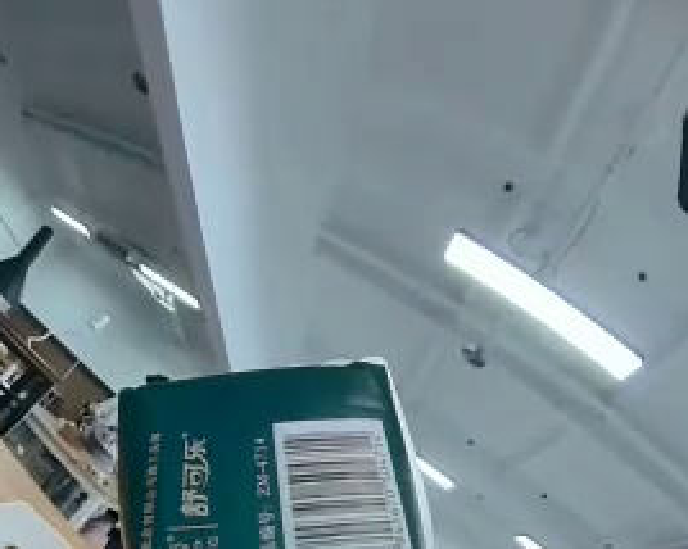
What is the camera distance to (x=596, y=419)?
282.8cm

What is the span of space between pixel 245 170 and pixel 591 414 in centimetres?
313.3

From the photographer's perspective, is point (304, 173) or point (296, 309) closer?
point (304, 173)

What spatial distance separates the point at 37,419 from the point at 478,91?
3229mm

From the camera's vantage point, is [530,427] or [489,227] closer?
[489,227]

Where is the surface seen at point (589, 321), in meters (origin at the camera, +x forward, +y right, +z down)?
(1.863, 1.236, 0.171)

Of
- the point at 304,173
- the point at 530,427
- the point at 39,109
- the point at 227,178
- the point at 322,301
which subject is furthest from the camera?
the point at 39,109

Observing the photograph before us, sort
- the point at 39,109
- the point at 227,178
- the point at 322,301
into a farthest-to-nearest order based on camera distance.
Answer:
the point at 39,109, the point at 322,301, the point at 227,178

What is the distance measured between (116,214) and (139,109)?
2.066 m

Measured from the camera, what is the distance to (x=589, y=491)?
329.3cm

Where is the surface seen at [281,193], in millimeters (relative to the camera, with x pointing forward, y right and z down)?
(2731, -417, -561)

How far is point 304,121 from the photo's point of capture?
2.554 meters

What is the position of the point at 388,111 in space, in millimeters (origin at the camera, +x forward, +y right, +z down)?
(2826, 322, -1143)

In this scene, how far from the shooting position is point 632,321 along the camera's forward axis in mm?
2530

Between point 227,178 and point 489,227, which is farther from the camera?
point 489,227

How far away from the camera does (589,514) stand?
339.6cm

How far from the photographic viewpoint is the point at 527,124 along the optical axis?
2.395m

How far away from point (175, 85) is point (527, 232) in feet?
7.546

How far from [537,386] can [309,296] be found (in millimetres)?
2339

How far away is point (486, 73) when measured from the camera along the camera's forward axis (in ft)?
7.749

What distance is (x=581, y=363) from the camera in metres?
2.826

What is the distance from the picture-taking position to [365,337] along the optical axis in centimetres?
414.0

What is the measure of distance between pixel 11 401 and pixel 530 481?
15.523ft
